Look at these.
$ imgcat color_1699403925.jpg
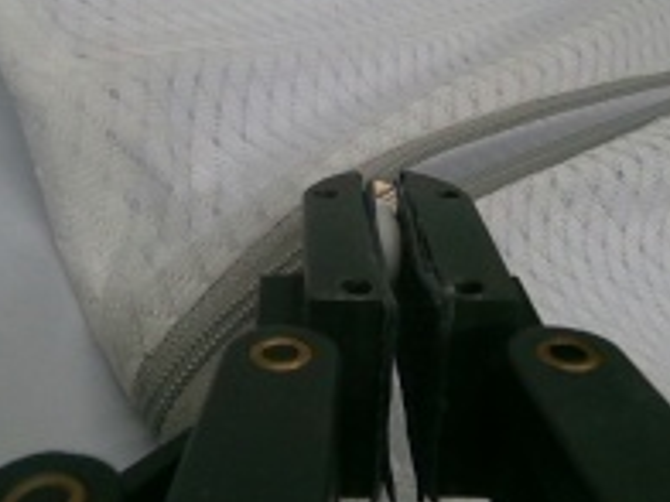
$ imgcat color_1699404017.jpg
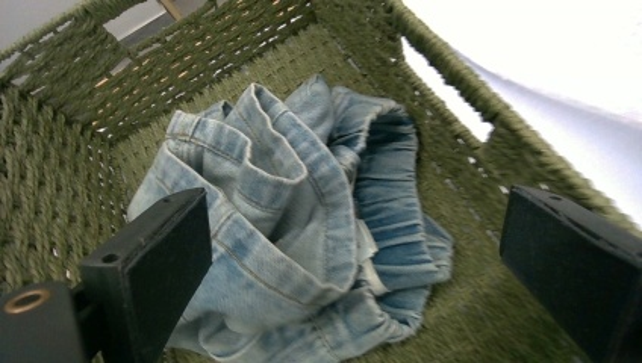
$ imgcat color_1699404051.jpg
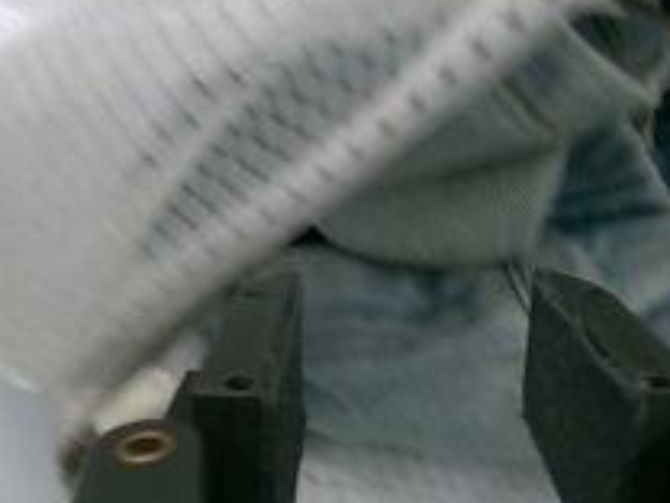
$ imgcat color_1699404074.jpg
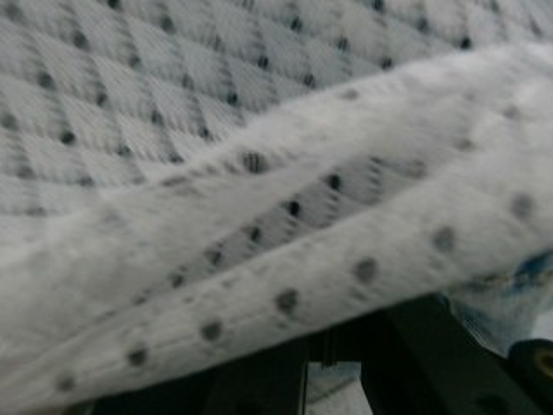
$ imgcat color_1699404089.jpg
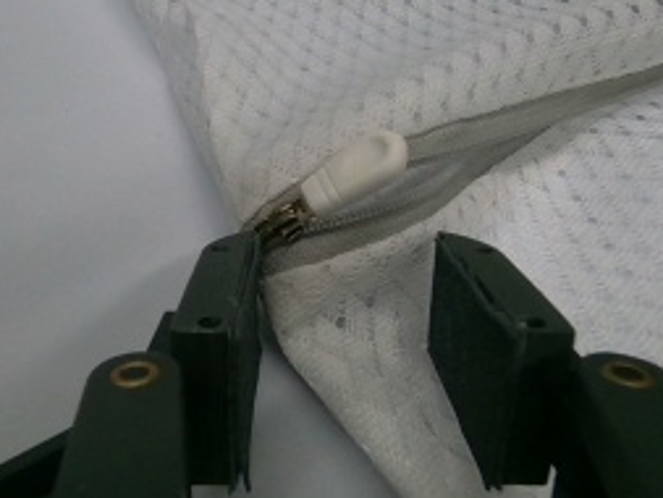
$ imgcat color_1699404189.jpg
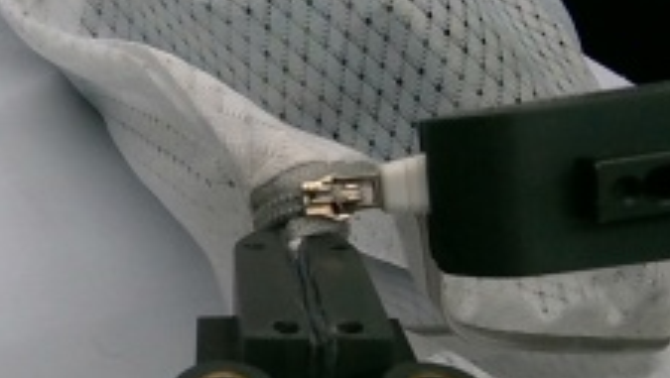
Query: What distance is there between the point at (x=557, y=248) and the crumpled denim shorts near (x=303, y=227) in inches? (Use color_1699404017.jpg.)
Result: 4.8 inches.
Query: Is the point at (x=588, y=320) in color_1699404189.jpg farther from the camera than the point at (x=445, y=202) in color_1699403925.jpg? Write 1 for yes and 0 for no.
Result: 1
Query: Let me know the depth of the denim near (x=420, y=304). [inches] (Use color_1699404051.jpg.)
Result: 6.8 inches.
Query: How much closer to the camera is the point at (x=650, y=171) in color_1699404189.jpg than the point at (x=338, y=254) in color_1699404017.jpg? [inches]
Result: 3.3 inches.
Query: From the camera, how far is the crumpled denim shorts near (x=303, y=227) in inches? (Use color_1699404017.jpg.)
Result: 7.0 inches.
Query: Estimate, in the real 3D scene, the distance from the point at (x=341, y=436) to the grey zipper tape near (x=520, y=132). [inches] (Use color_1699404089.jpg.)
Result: 2.7 inches.
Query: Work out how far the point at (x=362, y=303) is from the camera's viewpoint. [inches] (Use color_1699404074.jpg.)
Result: 2.8 inches.
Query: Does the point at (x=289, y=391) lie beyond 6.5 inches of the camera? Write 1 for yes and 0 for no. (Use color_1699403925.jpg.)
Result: 0
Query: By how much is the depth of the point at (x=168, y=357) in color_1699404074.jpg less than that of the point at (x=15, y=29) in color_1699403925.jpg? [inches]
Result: 3.1 inches.
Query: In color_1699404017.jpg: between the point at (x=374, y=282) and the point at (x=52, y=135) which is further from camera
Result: The point at (x=52, y=135).
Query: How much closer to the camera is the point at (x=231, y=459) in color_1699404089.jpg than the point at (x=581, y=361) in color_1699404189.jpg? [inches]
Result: 5.9 inches.
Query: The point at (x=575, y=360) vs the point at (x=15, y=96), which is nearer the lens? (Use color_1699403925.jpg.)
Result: The point at (x=575, y=360).
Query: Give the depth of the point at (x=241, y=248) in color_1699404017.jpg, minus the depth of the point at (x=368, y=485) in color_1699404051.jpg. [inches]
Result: -1.0 inches.
